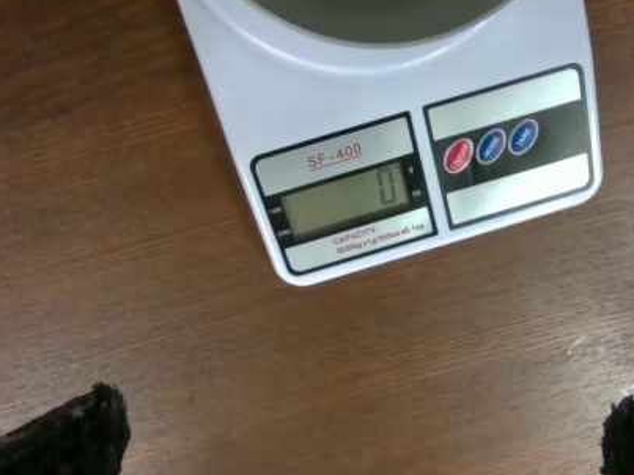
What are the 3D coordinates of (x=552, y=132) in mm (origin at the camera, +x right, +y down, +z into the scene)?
(101, -45, 209)

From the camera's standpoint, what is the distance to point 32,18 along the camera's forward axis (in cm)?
22.3

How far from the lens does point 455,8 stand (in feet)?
0.518

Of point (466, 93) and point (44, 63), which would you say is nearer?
point (466, 93)

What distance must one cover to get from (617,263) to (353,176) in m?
0.144

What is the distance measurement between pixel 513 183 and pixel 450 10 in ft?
0.287

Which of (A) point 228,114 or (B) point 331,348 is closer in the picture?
(A) point 228,114

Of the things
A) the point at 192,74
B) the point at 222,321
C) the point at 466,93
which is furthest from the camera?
the point at 222,321

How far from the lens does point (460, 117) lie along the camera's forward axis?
206 millimetres

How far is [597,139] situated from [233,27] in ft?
0.516

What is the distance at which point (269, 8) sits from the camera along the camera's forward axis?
0.158 meters

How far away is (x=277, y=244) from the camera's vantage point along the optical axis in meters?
0.224

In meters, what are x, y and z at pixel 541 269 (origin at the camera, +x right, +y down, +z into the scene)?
(0.112, 0.016, 0.243)

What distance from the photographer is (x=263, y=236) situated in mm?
224

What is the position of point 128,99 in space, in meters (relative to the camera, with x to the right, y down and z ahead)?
(-0.080, -0.059, 0.230)

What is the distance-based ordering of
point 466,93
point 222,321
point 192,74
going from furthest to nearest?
point 222,321
point 192,74
point 466,93

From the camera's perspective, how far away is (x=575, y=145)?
0.211 metres

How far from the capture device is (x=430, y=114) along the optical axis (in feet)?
0.676

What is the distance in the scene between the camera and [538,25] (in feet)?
0.644

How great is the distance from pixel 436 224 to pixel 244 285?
9.5cm

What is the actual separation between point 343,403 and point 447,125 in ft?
0.486

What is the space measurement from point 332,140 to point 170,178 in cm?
7.8

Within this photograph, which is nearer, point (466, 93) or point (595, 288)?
point (466, 93)
